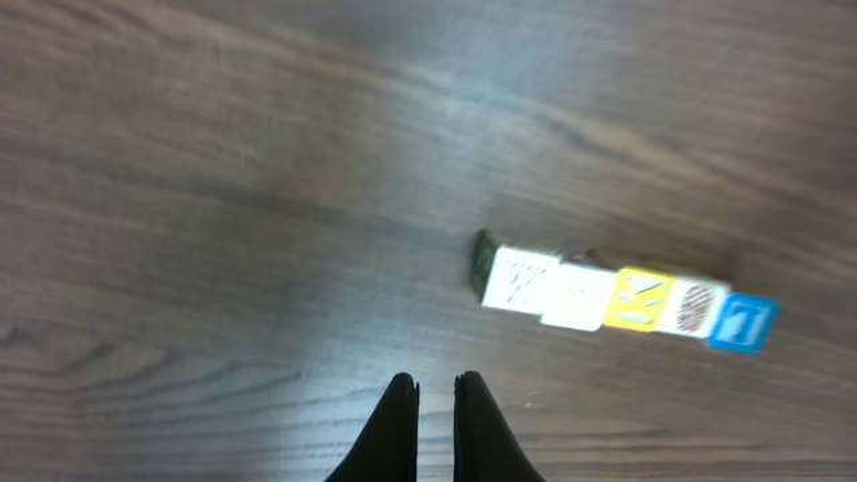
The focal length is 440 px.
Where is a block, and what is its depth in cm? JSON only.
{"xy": [747, 315], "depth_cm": 21.7}
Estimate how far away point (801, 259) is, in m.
0.249
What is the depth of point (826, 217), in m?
0.244
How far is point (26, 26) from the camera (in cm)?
17.5
